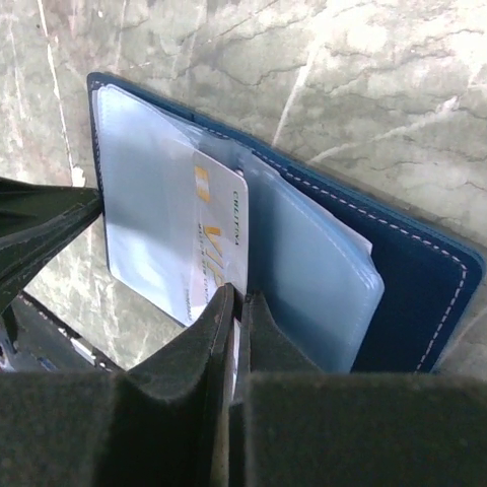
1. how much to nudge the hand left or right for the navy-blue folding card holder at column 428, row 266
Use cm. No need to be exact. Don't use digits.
five centimetres to the right
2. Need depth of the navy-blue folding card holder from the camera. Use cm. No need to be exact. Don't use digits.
eleven centimetres
